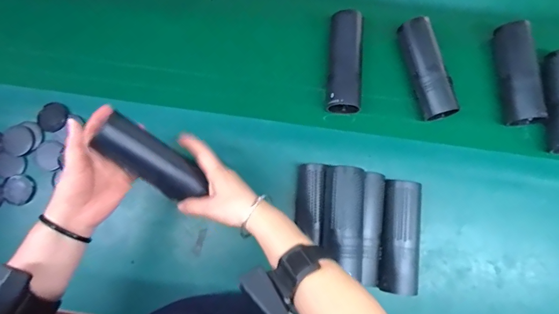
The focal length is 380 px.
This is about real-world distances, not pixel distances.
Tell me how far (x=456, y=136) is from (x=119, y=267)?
608 millimetres

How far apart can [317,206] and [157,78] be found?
0.38 meters

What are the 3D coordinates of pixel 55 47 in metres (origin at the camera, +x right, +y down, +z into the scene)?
(-0.421, -0.206, 0.709)

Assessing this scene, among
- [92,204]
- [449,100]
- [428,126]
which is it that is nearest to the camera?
[92,204]

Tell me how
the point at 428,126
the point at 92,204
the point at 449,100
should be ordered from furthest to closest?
the point at 428,126 → the point at 449,100 → the point at 92,204

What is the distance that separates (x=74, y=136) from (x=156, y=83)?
1.017ft

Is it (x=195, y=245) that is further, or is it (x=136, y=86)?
(x=136, y=86)

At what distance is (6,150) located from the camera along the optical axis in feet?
2.06

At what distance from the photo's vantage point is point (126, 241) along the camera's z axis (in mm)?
626

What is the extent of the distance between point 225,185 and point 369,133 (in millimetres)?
285

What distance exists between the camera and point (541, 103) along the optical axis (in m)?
0.58

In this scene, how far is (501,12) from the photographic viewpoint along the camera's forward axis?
757 millimetres

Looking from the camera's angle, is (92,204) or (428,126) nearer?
(92,204)

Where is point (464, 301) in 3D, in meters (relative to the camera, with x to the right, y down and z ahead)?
(0.285, 0.223, 0.582)

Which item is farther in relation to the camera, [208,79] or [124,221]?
[208,79]

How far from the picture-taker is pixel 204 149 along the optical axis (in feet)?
1.62

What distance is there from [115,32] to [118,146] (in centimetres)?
36.7

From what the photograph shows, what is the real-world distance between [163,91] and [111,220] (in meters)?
0.25

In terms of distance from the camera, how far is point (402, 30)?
0.62 m

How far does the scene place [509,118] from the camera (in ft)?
2.00

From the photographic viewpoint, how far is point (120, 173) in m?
0.48

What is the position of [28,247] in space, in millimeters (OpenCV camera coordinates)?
(-268, 97, 403)

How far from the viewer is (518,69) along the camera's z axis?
0.59 meters
